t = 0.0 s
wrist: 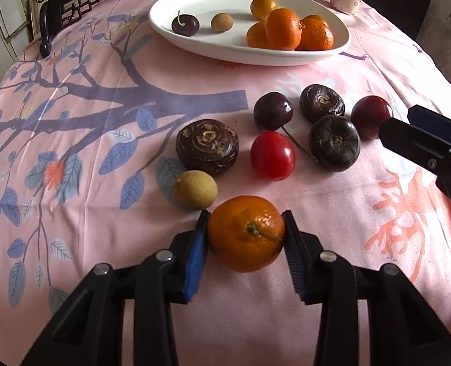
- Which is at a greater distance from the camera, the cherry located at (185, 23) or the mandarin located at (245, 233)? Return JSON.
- {"value": "cherry"}
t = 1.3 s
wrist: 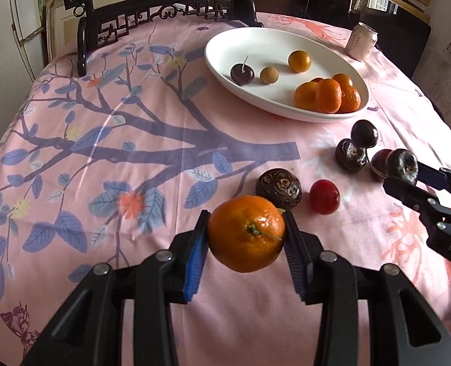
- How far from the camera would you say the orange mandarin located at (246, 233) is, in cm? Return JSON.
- {"value_cm": 9.4}
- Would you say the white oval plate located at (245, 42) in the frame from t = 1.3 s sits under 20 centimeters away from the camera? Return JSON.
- {"value": false}
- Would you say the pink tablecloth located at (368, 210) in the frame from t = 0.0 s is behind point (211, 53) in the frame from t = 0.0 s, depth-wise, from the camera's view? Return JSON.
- {"value": false}
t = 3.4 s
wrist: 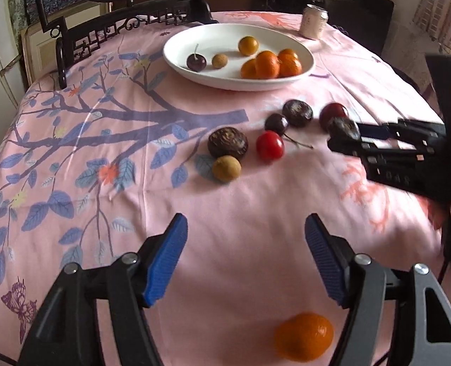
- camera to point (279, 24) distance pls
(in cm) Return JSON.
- {"value_cm": 48.2}
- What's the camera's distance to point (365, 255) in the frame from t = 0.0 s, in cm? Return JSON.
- {"value_cm": 12.1}
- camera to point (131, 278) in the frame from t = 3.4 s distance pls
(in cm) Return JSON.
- {"value_cm": 7.2}
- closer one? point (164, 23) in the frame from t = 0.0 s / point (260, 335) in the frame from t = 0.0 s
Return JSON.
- {"value": "point (260, 335) in the frame from t = 0.0 s"}
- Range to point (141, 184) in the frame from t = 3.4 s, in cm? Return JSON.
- {"value_cm": 20.3}
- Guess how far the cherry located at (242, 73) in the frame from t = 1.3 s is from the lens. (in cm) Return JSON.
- {"value_cm": 24.6}
